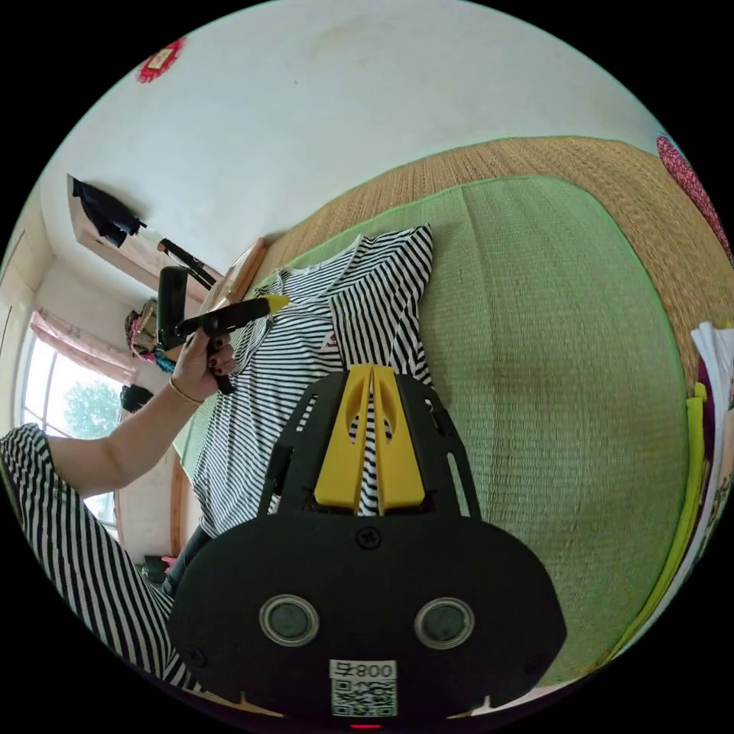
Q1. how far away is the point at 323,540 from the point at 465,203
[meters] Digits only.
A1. 0.503

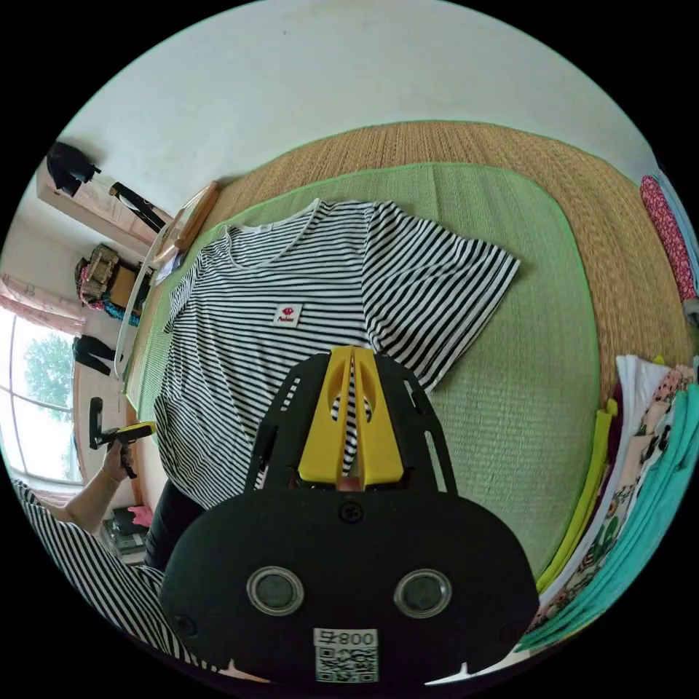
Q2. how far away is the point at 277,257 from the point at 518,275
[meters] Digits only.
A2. 0.442

